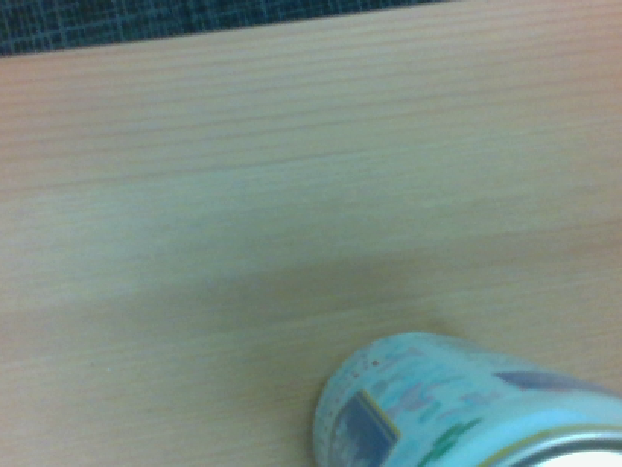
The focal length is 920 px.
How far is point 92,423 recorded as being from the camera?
251mm

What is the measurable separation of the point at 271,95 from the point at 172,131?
0.030 metres

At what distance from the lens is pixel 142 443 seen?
252 millimetres

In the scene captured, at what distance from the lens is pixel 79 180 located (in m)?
0.254

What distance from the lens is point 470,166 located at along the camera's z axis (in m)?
0.263

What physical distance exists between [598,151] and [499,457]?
0.151 meters

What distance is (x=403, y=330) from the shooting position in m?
0.259

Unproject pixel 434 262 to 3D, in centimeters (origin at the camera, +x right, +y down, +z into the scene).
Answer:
(3.5, 0.8, 26.1)

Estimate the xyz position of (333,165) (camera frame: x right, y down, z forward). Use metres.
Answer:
(0.006, -0.019, 0.260)

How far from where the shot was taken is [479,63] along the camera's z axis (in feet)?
0.869

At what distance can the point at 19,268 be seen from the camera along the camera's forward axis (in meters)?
0.252

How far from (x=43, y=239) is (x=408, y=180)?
10.3 centimetres

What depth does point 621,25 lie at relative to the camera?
10.58 inches

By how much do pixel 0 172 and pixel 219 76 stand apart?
0.065 meters

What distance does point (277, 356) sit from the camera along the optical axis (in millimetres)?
256

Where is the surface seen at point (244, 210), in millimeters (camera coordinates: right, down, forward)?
(-19, -6, 258)

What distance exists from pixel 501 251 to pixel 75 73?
12.9 centimetres

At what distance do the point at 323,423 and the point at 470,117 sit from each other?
0.096 metres
